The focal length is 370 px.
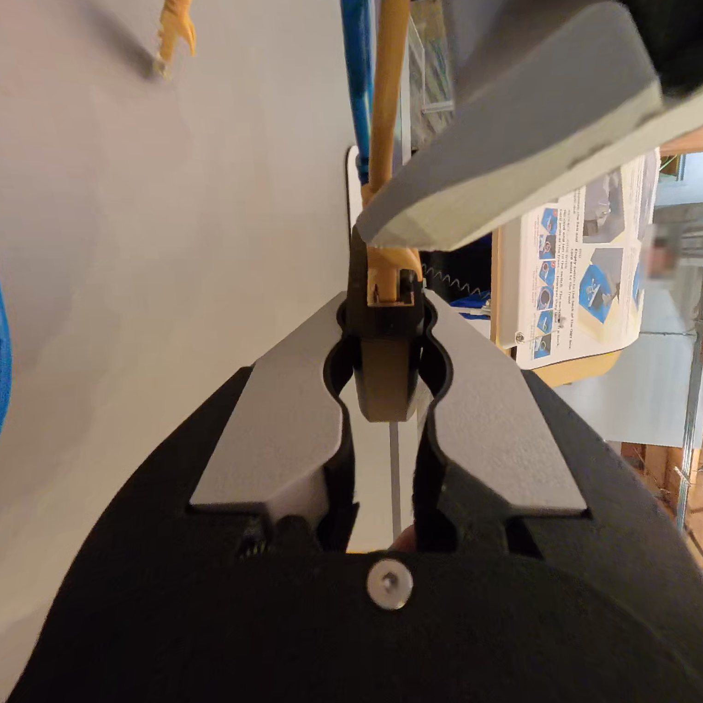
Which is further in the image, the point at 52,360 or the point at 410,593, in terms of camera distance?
the point at 52,360

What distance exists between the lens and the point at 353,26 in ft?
0.28

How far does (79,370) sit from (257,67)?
0.22 metres

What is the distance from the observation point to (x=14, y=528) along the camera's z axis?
0.14m

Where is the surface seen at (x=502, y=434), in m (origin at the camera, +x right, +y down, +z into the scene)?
(0.032, 0.017, 0.074)

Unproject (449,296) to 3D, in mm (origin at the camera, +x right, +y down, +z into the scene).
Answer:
(538, -298, 1917)

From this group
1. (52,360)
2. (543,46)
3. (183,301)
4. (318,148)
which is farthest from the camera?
(318,148)

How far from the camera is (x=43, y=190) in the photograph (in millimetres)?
142

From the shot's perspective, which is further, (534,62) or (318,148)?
(318,148)

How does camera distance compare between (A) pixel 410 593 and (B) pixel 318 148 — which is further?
(B) pixel 318 148

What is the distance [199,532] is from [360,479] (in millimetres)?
414

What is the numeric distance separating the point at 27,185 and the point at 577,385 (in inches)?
199.88

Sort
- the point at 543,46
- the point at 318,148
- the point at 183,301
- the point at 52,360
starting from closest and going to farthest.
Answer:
the point at 543,46, the point at 52,360, the point at 183,301, the point at 318,148

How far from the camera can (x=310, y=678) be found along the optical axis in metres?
0.04

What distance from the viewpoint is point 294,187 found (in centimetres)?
29.2

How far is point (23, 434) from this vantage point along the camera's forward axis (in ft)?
0.47

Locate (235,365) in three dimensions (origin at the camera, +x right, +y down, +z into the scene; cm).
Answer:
(-6.9, 0.8, 24.0)

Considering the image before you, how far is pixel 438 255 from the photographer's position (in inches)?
69.09

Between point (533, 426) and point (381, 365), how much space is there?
4.4 cm

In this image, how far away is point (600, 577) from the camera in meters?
0.05

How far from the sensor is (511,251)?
14.29 inches

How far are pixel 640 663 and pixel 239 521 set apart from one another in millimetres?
57

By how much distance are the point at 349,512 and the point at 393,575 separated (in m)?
0.39
